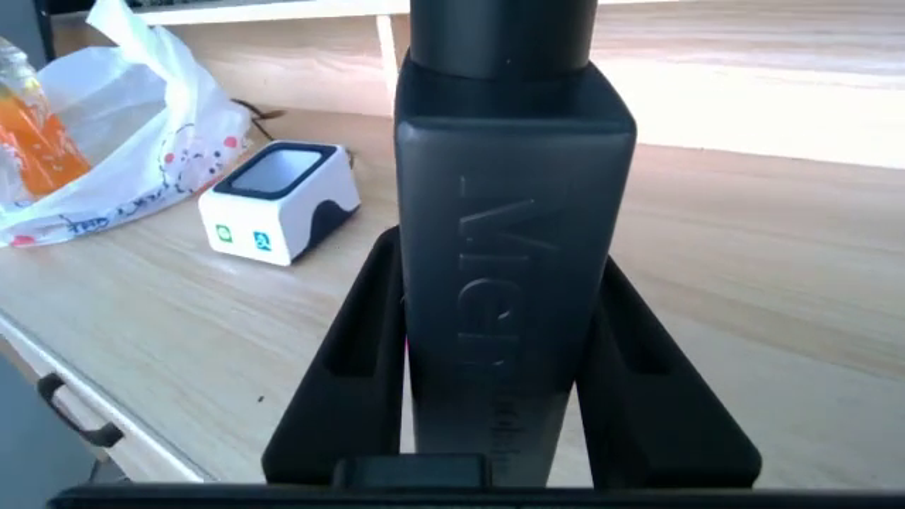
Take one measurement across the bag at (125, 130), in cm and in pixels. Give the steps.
Real size: about 26.6 cm
Edge pixels: (32, 244), (190, 51)
Apparent size = sqrt((190 - 32)^2 + (244 - 51)^2) = 249 px
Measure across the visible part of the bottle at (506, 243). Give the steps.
Real size: about 3.4 cm
Edge pixels: (402, 243), (608, 243)
Apparent size = 608 - 402 = 206 px
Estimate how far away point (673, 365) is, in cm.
8.2
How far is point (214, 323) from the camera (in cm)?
34.8
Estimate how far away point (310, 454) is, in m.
0.067
